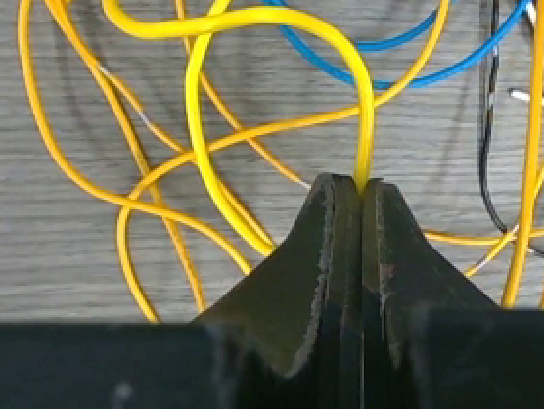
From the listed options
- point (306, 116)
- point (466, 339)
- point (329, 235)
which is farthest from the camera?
point (306, 116)

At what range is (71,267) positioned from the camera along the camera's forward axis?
0.192m

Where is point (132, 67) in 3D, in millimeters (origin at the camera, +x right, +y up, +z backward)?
(-31, 31, -175)

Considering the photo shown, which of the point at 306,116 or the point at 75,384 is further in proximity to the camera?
the point at 306,116

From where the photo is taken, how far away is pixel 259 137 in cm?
18.4

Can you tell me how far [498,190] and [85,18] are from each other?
109 mm

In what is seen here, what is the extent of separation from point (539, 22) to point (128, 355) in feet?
0.492

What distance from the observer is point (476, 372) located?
0.033 m

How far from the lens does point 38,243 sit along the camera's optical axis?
18.9cm

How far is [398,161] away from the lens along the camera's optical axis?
0.189 metres

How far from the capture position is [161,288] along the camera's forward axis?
196mm

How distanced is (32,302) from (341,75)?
0.091m

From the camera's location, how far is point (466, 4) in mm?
175

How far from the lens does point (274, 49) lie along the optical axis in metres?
0.176

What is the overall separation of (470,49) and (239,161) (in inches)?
2.43

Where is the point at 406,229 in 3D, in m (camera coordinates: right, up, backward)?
(0.020, -0.004, -0.113)

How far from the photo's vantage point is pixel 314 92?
0.594 feet

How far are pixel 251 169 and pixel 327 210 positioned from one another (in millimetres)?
66

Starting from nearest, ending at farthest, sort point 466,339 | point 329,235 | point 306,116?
1. point 466,339
2. point 329,235
3. point 306,116

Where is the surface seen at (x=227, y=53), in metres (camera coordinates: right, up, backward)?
(-0.010, 0.034, -0.176)

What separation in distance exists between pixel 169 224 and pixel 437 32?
0.251ft

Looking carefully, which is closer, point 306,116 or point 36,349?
point 36,349

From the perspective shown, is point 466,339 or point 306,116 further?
point 306,116
